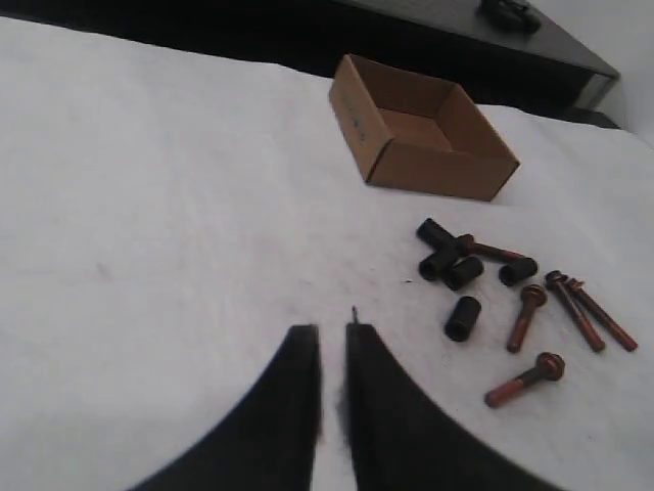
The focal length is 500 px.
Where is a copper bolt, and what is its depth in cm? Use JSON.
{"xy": [550, 365], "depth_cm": 34.3}
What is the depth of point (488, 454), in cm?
6.9
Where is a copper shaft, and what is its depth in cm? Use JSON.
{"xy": [514, 343], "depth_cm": 35.8}
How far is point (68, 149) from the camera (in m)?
0.35
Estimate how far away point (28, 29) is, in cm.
45.2
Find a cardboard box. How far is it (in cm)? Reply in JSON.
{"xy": [416, 133], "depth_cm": 57.7}
